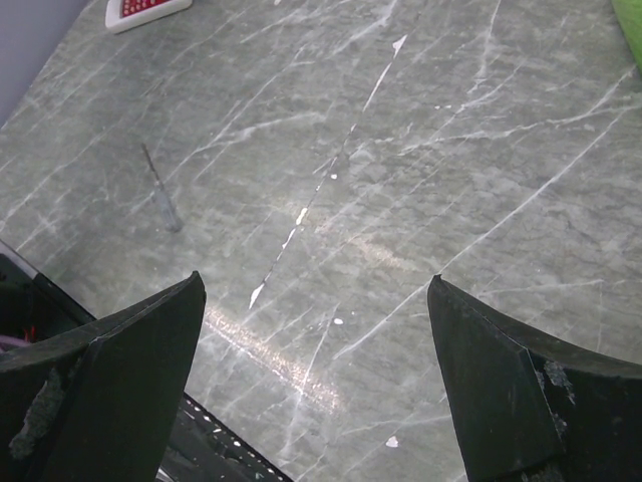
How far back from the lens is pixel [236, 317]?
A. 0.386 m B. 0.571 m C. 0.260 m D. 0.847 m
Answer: A. 0.386 m
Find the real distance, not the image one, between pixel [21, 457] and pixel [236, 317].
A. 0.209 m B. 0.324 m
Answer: B. 0.324 m
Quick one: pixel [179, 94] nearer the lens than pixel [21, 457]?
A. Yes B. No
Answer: B. No
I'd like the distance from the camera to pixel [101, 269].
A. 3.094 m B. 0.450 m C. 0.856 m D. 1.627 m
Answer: B. 0.450 m
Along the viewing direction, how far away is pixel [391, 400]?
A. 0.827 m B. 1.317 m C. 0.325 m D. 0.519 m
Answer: C. 0.325 m
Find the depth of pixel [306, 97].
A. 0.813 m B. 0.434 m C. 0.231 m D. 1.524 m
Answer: B. 0.434 m
